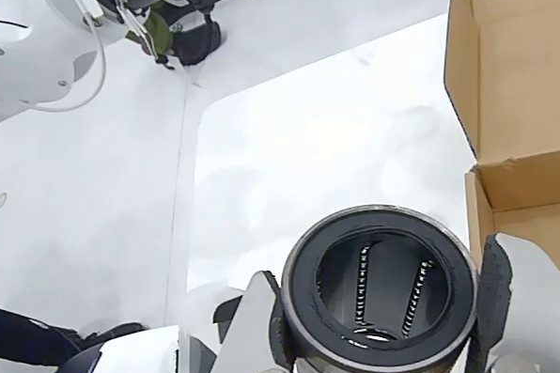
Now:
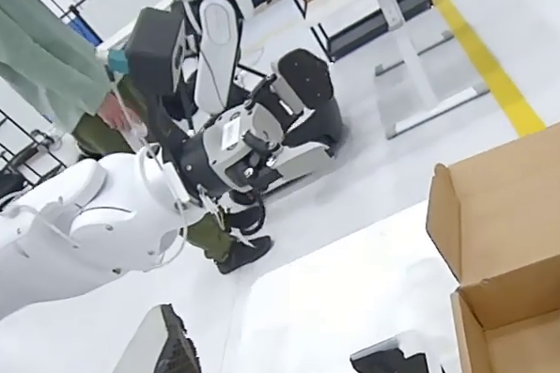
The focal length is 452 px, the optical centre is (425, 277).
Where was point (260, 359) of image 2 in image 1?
[223, 209]
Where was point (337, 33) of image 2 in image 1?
out of view
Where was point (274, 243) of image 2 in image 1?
[228, 36]
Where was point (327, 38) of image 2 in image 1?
out of view
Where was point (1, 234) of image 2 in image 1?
out of view
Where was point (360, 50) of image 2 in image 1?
out of view
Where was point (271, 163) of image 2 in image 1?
out of view
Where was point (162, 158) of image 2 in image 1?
out of view
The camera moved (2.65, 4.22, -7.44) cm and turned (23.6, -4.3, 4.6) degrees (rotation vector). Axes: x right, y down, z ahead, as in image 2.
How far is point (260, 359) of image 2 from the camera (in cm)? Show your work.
In image 1: (223, 209)
Lens distortion: small
Corrected for the turn = (223, 209) rotated by (-23.6, 4.3, -4.6) degrees = (260, 413)
Shift in y = 413 − 359 = 54 px
Pixels from centre = 413 − 277 = 136 px
Depth = (focal length × move down − pixels from centre × move ahead) ÷ shift = (452 × 4.22 − 136 × (-7.44)) ÷ 54 = (1907.44 − (-1011.84)) ÷ 54 = 2919.28 ÷ 54 = 54.1 cm
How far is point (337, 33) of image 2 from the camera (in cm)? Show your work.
In image 1: out of view, so can't triangulate
Estimated depth ≈ 324.6 cm
